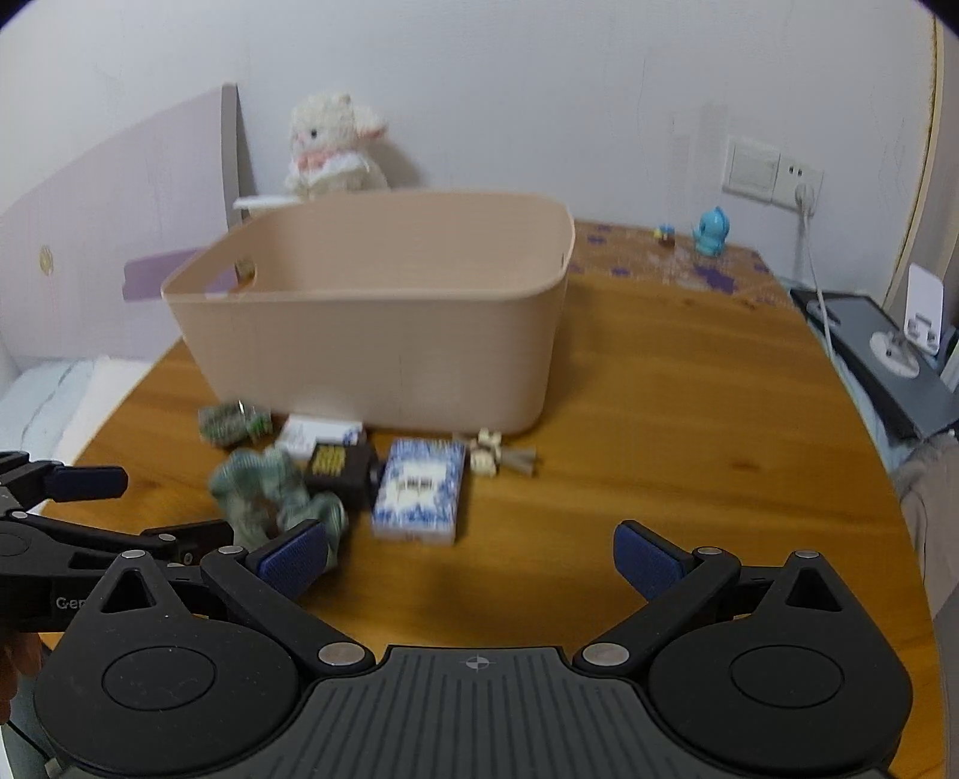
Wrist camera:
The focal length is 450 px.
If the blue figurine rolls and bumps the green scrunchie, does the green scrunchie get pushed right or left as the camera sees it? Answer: left
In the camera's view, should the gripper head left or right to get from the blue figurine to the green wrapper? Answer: left
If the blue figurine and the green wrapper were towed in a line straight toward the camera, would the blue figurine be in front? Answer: no
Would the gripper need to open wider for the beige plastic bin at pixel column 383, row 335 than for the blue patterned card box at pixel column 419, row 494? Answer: yes
